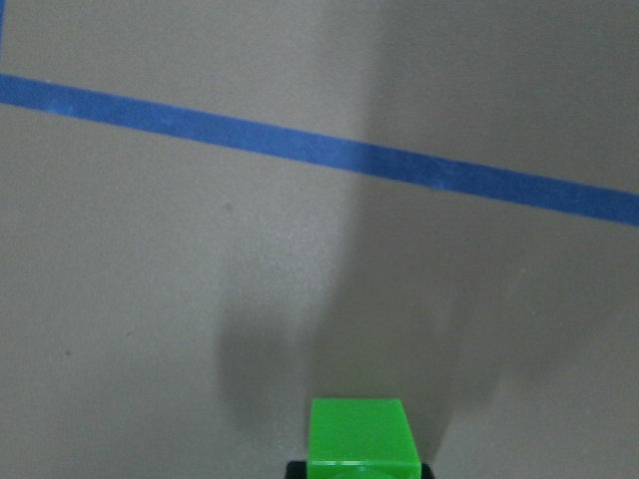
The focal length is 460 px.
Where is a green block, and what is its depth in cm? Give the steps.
Position in the image: (360, 439)
Opposite edges: (310, 438), (412, 438)
Apparent span = 412 - 310 = 102 px
True span ≈ 3.0 cm
Depth = focal length × true span / apparent span = 460 × 3.0 / 102 = 13.5 cm
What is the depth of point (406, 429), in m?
0.140
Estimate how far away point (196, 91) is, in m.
0.155
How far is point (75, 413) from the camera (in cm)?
17.2
